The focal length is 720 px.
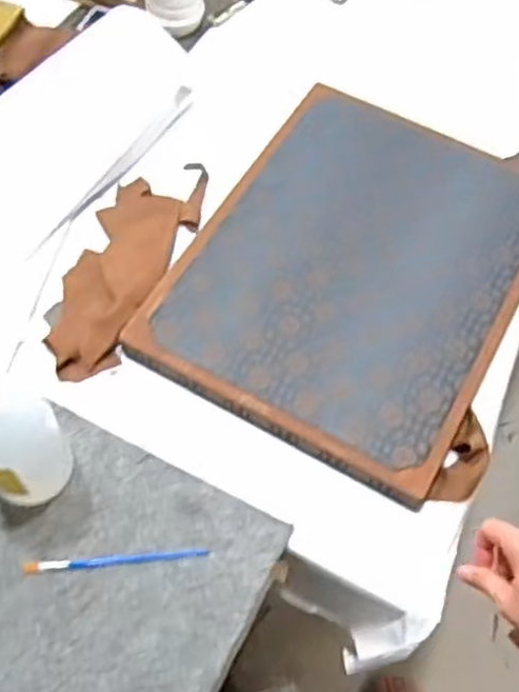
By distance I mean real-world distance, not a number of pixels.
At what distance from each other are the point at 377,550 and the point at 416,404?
149mm

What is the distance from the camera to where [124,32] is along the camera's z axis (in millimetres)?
930

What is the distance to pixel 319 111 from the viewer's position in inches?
37.34

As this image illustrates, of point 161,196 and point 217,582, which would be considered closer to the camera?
point 217,582

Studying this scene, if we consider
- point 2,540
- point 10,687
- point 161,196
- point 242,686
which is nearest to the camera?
point 10,687

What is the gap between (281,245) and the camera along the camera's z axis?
0.827 m

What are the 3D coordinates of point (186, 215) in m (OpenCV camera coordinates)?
(-0.086, -0.156, 0.866)

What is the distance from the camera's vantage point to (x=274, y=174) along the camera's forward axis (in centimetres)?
88.5

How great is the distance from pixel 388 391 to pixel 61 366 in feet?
1.128

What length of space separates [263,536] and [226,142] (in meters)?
0.508

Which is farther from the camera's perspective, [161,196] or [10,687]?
[161,196]

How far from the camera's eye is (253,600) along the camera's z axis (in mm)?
655

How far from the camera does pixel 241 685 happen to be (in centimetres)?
98.3

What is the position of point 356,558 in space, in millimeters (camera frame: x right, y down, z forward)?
(93, 205, 693)

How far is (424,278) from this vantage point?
816mm

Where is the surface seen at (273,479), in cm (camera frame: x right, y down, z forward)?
(1.4, 13.7, 74.2)

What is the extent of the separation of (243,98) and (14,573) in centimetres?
65.1

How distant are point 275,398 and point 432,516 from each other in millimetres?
193

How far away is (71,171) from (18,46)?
20.7 centimetres

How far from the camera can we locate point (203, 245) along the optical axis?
32.72 inches

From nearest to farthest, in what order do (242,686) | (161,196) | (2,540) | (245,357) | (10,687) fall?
(10,687)
(2,540)
(245,357)
(161,196)
(242,686)

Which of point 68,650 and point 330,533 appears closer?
point 68,650

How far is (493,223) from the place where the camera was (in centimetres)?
83.8
